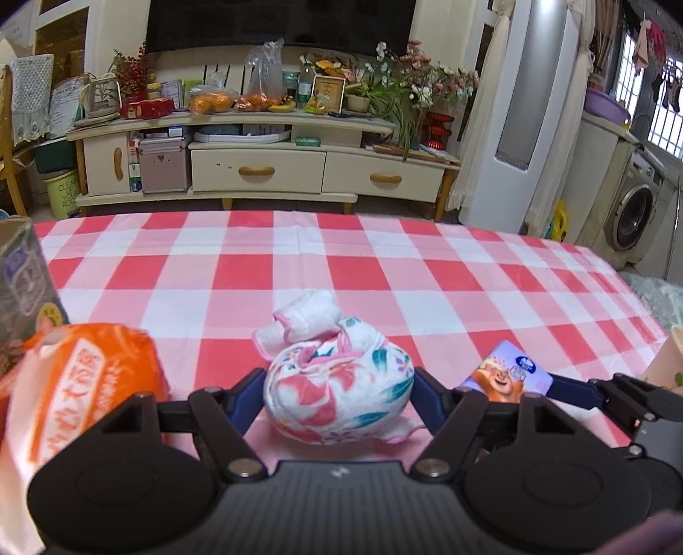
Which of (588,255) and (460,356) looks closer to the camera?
(460,356)

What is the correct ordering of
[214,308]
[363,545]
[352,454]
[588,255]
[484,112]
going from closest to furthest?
[363,545] → [352,454] → [214,308] → [588,255] → [484,112]

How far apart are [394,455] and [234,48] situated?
1.457 m

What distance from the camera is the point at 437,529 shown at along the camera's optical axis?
0.147 ft

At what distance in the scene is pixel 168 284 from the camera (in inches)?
9.24

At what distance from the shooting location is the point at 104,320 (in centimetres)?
19.2

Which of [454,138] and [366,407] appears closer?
[366,407]

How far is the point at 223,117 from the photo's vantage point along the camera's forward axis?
93.2cm

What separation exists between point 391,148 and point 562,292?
100.2 centimetres

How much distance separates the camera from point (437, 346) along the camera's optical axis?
9.03 inches

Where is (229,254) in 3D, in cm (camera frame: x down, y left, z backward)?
(-4.1, 10.1, -27.8)

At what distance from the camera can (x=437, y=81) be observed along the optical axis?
3.548ft

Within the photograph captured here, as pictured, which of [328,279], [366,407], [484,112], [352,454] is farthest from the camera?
[484,112]

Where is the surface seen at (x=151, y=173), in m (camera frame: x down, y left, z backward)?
(-0.472, 0.709, -0.978)

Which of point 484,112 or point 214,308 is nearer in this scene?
point 214,308

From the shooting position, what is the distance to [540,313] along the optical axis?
285mm

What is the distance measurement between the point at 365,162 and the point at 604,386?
1.140 meters

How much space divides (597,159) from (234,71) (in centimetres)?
176.6

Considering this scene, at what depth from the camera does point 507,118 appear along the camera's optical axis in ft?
3.279

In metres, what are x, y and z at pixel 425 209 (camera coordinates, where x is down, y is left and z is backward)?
(-0.406, -0.387, -1.376)

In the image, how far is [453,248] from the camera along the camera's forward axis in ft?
1.162

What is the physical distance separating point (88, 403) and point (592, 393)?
280 millimetres

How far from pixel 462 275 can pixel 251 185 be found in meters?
1.005
